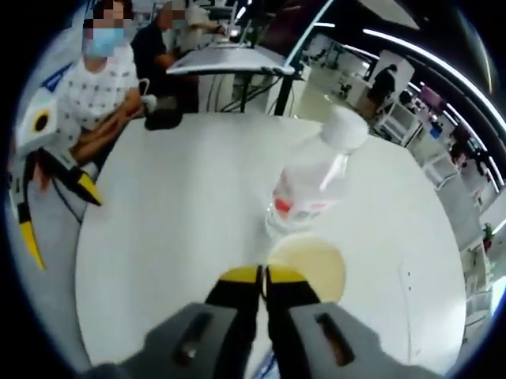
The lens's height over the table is 208mm.
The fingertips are 77mm off the table.
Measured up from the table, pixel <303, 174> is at 120mm.
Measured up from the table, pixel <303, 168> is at 123mm.
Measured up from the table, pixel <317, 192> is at 116mm.
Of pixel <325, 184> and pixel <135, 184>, pixel <135, 184> is lower.
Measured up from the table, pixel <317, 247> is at 99mm.
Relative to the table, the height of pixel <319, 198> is 111mm.
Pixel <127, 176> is 0mm above the table.
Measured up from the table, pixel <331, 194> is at 116mm.
